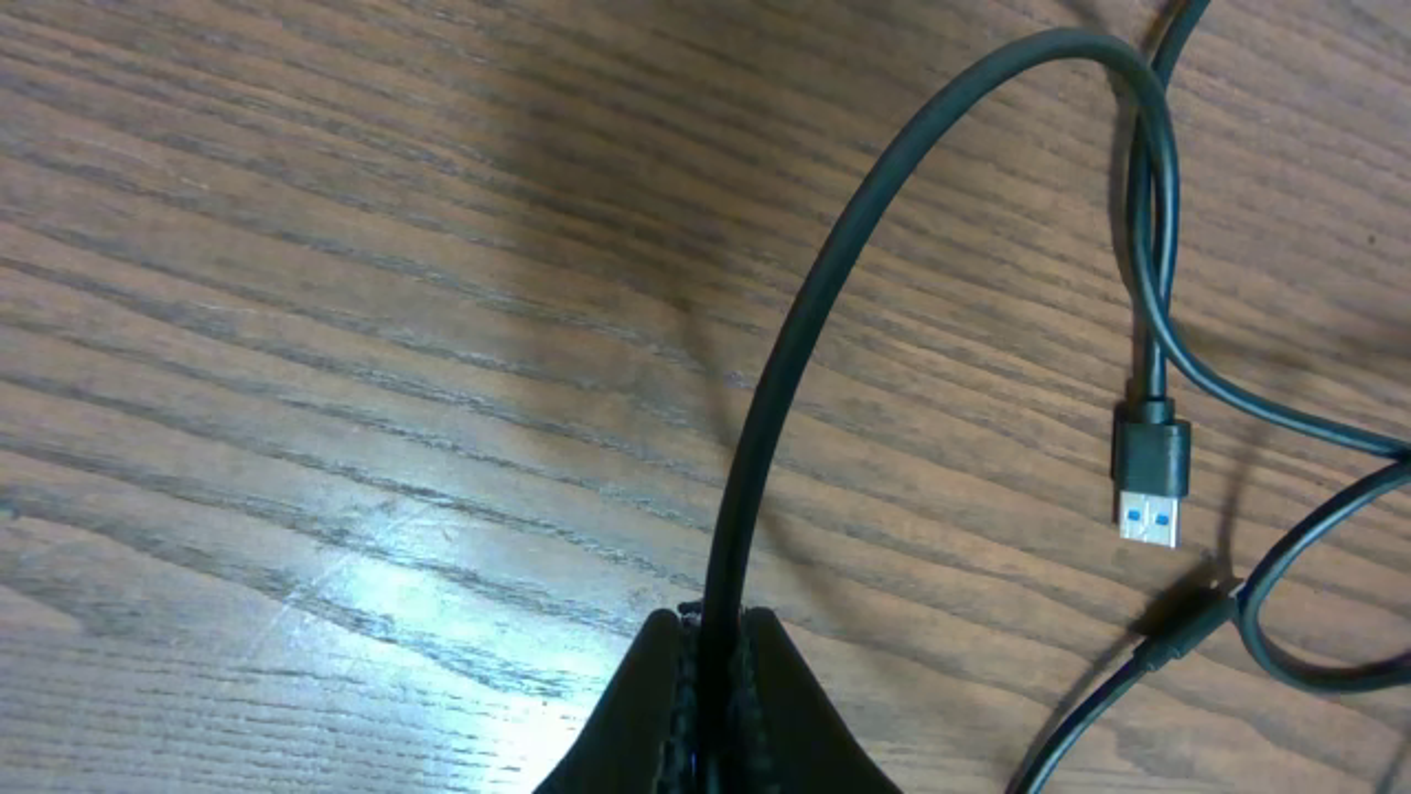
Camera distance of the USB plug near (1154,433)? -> Looks like 166 millimetres.
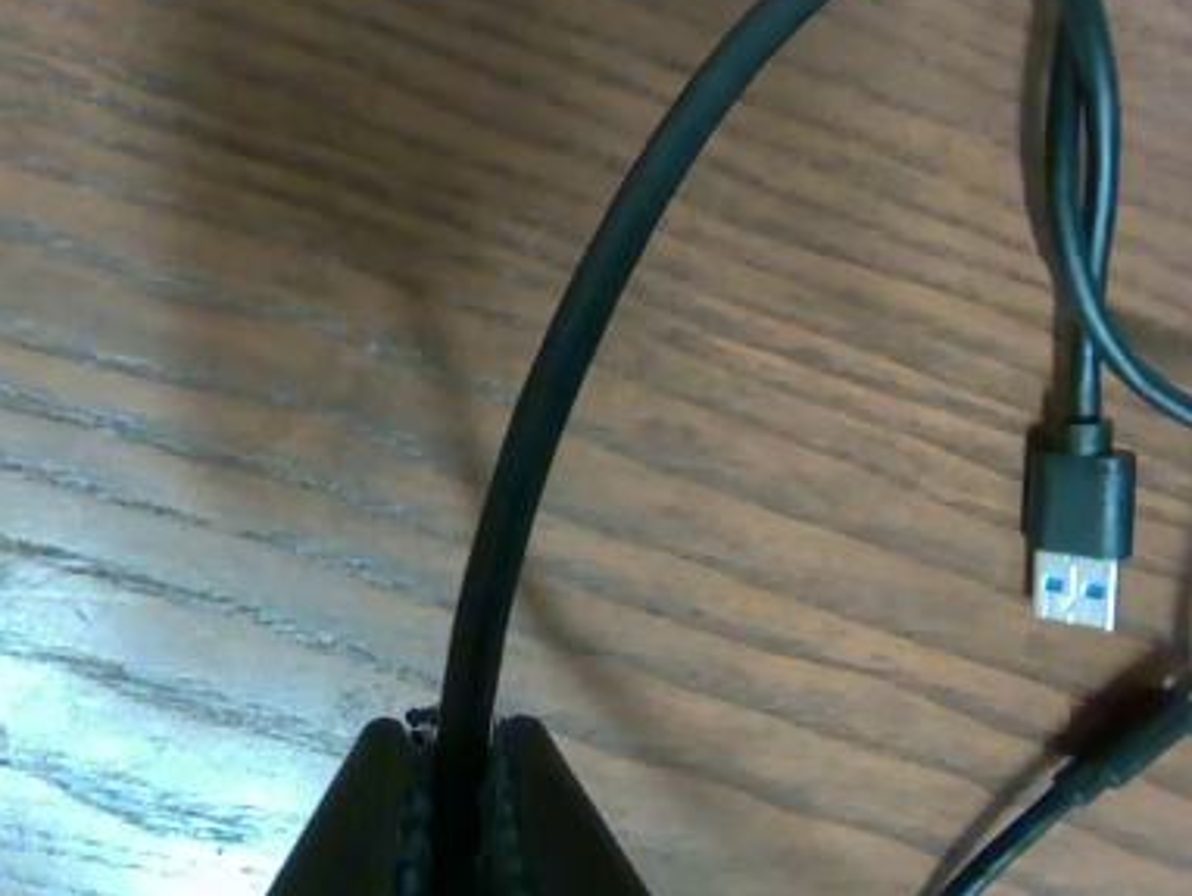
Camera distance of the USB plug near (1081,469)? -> Looks like 166 millimetres.
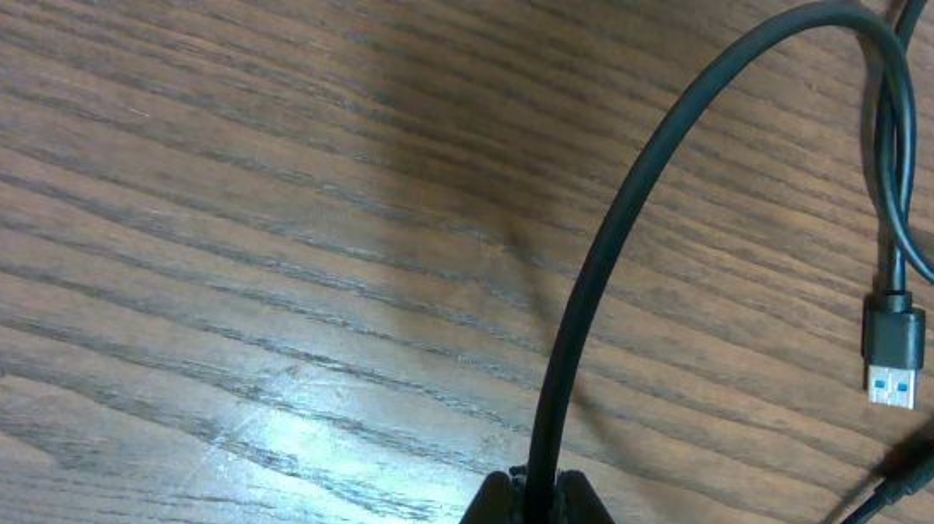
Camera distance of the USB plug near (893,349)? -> Looks like 165 millimetres.
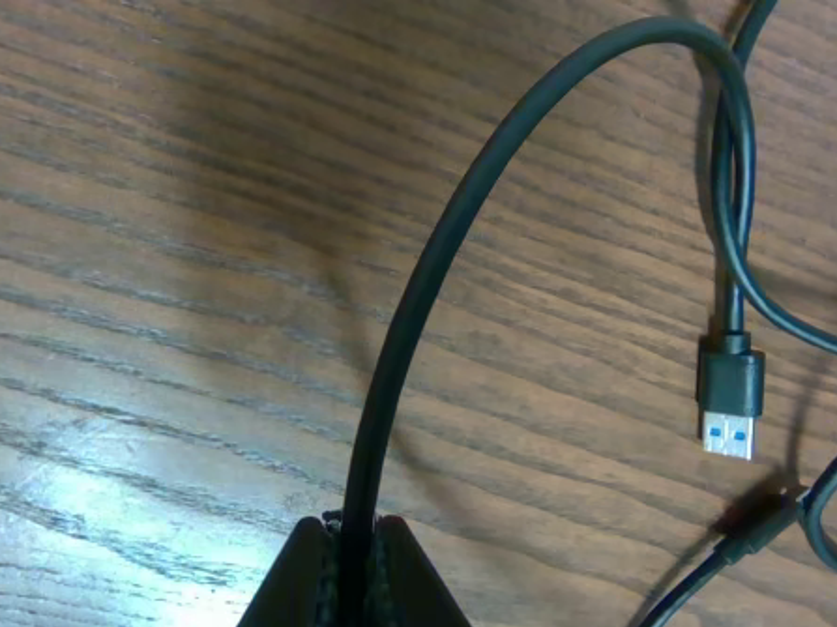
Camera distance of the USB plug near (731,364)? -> Looks like 166 millimetres.
